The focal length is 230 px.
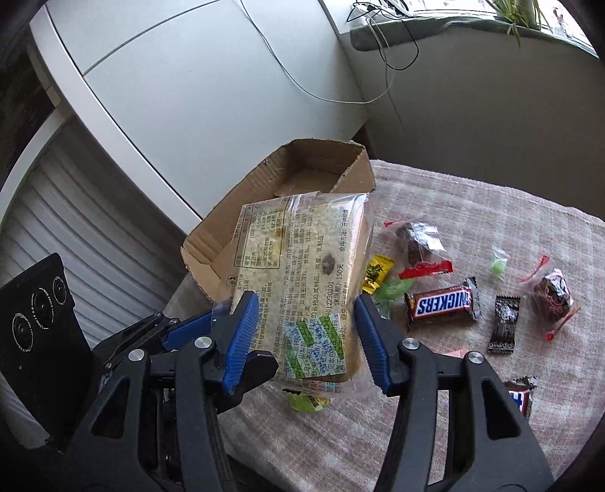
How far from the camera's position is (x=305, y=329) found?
10.9cm

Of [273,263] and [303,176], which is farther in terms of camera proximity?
[303,176]

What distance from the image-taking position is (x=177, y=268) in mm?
501

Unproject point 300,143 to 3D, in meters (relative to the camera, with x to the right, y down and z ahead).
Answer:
(-0.006, -0.158, 0.363)

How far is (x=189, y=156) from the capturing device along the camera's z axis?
34.3 cm

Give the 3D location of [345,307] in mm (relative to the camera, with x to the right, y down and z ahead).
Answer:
(20, 32, 106)

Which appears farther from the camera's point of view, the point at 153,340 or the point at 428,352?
the point at 153,340

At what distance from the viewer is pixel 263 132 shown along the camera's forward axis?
43.8cm

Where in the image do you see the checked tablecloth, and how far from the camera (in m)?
(472, 212), 0.218 m

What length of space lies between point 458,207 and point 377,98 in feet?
1.79

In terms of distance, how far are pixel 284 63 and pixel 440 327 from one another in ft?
1.82

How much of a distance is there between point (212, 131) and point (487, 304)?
0.46 meters

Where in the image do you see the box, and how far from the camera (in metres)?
(286, 181), 0.398 metres

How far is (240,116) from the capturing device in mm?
390

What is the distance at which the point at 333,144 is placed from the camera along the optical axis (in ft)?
1.03

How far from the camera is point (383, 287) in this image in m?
0.22

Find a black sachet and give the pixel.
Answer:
(505, 320)

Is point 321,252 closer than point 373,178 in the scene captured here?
Yes

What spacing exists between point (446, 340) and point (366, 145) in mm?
761

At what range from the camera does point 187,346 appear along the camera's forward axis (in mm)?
70
